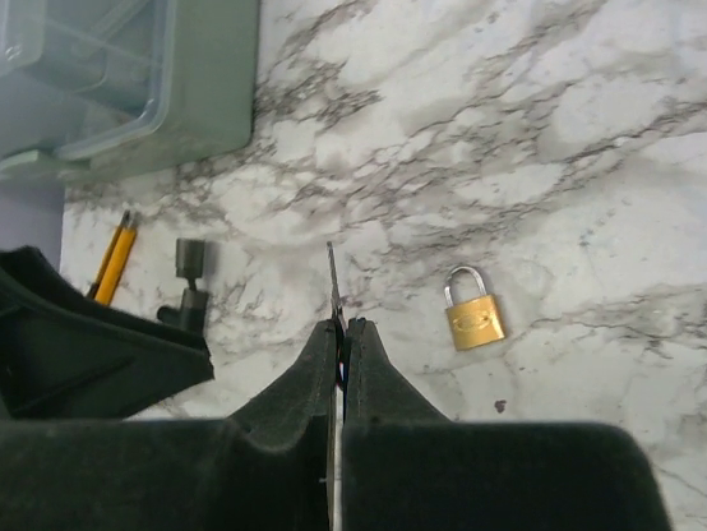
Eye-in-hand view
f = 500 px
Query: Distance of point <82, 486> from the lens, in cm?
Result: 3.1 cm
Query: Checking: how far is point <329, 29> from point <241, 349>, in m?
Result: 0.310 m
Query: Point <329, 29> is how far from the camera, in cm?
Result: 45.4 cm
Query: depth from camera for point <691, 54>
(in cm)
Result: 28.4 cm
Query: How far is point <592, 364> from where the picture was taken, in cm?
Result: 30.3 cm
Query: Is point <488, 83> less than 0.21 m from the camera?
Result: Nope
